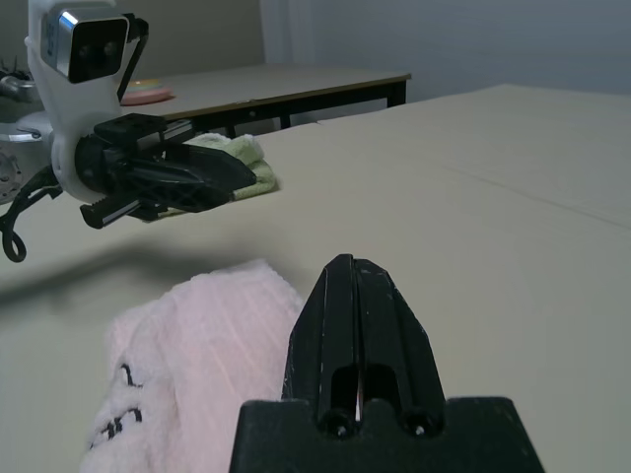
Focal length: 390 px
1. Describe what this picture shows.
A robot gripper's black fingers point over a pale table with a pink cloth on it, while another robot arm reaches in from the left.
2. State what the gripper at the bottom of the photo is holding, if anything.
The gripper's closed black fingers aren't holding anything.
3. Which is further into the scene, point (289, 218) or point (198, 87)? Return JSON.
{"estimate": "point (198, 87)"}
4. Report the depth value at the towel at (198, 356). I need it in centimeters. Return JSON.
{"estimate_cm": 18.1}
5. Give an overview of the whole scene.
A pale tabletop fills most of the view, with a fluffy pink cloth near the closed black gripper and a green and white cloth farther back. A white and black robot arm with a camera on it reaches in from the left. Behind it are another table with a pink item on it and plain walls.
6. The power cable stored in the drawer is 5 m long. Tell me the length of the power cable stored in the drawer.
5 m
